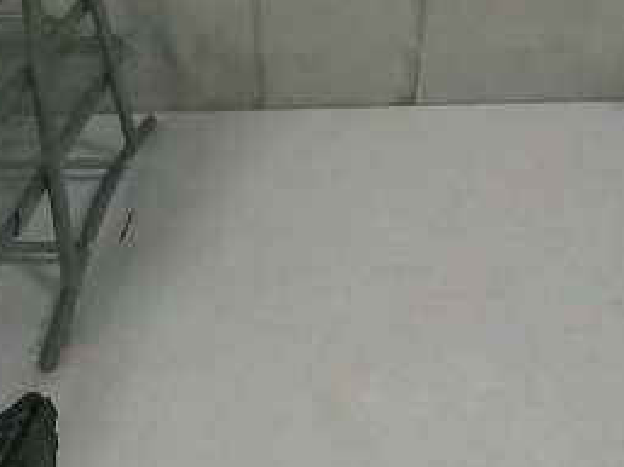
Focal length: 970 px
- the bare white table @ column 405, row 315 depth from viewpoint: 0.525m.
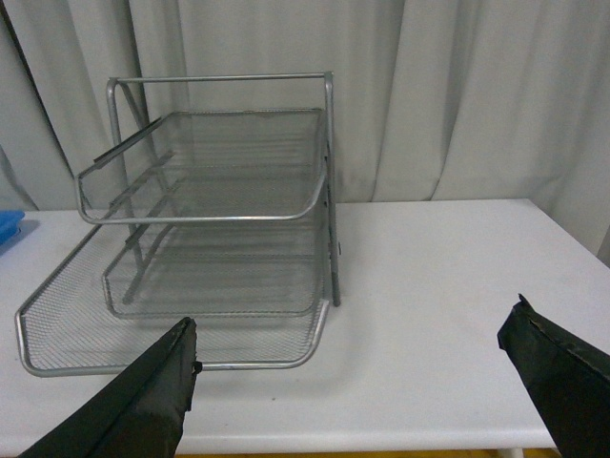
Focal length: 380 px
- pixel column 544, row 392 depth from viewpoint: 0.085m.
